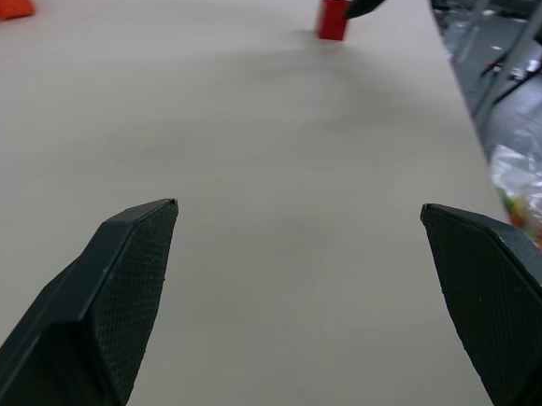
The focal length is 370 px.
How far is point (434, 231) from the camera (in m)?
0.10
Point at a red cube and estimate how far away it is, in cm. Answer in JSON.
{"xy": [331, 18], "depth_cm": 42.3}
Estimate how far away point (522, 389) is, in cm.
6.2
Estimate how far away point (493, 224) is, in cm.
7.8
